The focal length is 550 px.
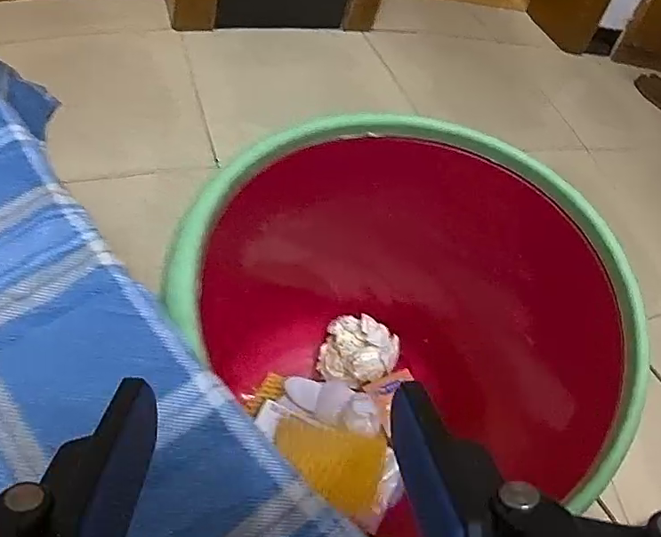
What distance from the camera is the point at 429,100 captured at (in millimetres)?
1281

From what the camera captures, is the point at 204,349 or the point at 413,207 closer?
the point at 204,349

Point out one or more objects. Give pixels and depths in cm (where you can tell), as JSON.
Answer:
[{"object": "yellow foam net", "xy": [332, 460]}, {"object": "crumpled paper ball", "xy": [358, 348], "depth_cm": 43.9}]

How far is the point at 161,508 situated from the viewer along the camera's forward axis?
0.15 m

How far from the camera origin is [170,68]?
1123mm

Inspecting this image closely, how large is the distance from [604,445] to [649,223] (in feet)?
4.10

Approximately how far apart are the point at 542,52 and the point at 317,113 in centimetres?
98.3

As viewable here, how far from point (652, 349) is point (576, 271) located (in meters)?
0.89

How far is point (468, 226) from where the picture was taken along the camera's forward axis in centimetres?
35.1

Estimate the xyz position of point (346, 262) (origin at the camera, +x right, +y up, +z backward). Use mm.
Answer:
(12, 4, -399)

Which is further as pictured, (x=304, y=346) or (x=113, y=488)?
(x=304, y=346)

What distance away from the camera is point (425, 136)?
311 mm

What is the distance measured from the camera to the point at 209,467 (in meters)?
0.16

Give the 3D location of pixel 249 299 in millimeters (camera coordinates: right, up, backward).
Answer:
(-55, -21, -373)

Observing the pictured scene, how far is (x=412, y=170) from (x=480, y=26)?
1.55m

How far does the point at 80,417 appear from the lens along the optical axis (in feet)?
0.51

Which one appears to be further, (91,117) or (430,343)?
(91,117)

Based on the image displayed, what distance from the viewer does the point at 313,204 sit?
0.33 m
